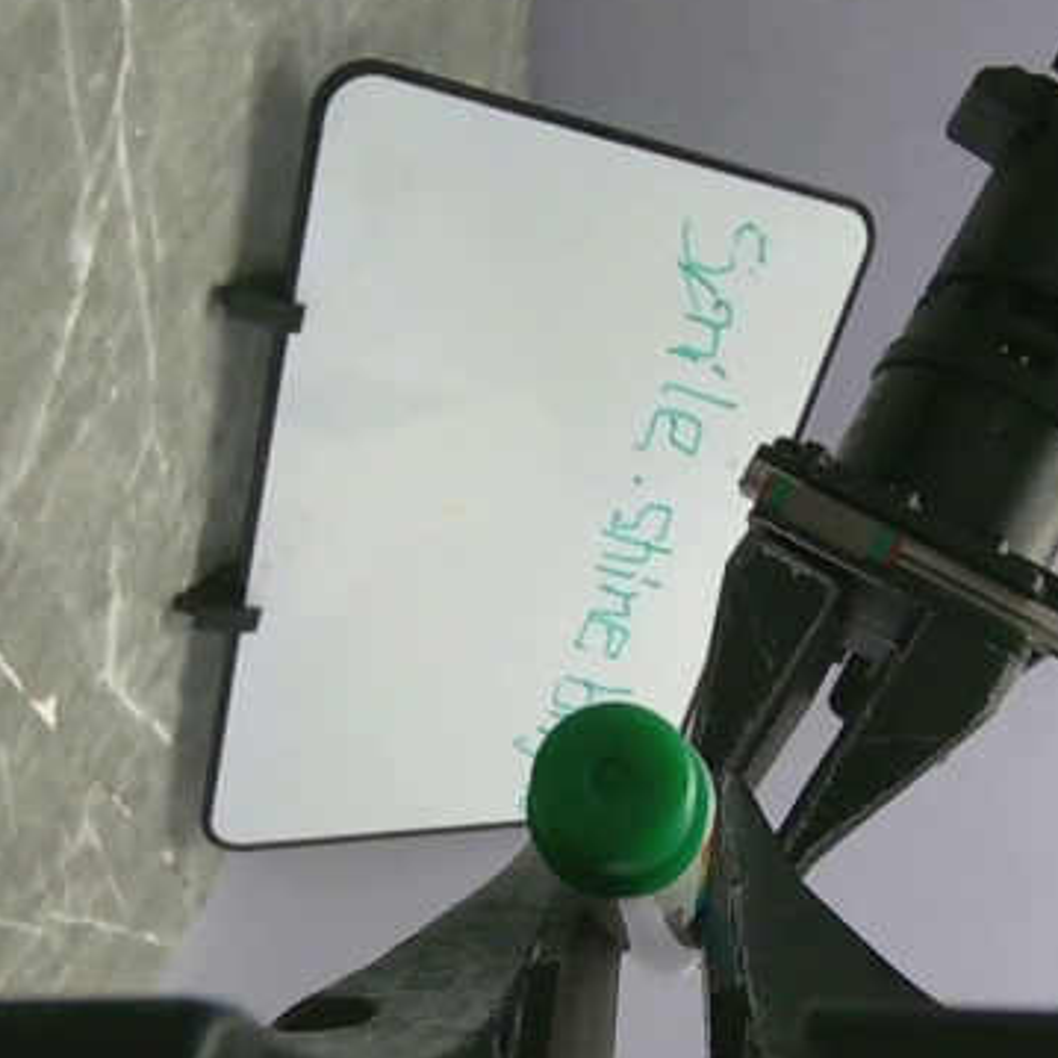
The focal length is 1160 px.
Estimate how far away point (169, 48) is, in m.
0.396
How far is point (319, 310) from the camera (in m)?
0.503
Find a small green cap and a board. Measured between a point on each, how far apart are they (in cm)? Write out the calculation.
Small green cap: at (623, 788), depth ≈ 10.2 cm
Board: at (555, 337), depth ≈ 56.3 cm
Gap across the image ≈ 17.9 cm
Depth gap = 56.3 - 10.2 = 46.1 cm
Distance = √(gap across the image² + depth gap²) = √(17.9² + 46.1²) = 49.5 cm
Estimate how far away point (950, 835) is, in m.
0.843
